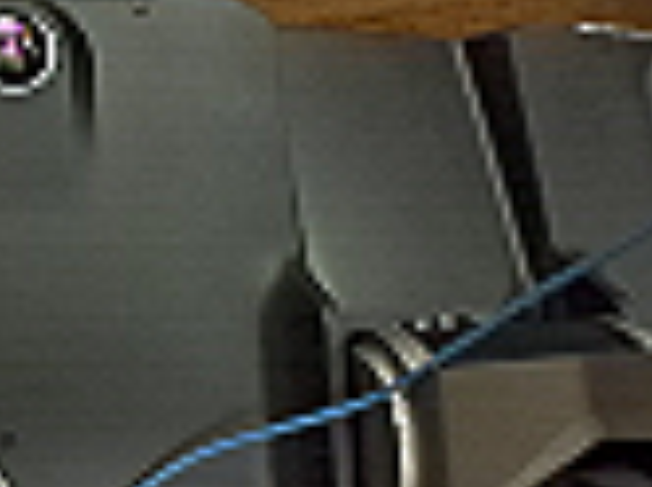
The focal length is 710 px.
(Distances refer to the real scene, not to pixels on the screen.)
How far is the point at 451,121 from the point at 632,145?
0.139 metres

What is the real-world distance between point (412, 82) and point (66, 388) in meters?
0.354

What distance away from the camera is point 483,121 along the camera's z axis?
583 mm

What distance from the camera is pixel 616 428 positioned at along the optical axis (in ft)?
0.890

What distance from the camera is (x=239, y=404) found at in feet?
1.313

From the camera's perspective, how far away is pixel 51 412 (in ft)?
1.203

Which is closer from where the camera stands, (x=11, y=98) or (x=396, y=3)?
(x=11, y=98)

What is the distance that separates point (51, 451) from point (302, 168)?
25.3 centimetres

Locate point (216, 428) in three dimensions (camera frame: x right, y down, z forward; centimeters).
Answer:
(-6.2, 10.4, 39.1)

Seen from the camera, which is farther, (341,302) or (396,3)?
(396,3)

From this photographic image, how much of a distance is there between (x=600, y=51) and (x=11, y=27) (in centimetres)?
44.3

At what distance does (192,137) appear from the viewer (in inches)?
17.60

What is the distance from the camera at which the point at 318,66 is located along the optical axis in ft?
1.793

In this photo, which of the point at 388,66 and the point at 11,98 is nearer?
the point at 11,98

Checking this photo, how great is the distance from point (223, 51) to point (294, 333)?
0.194 meters

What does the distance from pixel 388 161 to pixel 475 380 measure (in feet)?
0.811

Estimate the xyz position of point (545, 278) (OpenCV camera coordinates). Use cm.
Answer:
(15.4, 2.6, 53.0)

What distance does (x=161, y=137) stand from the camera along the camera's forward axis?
44.0cm

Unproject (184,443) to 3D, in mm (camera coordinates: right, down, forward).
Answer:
(-78, 111, 383)

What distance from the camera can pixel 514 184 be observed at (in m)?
0.558

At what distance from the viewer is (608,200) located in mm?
564
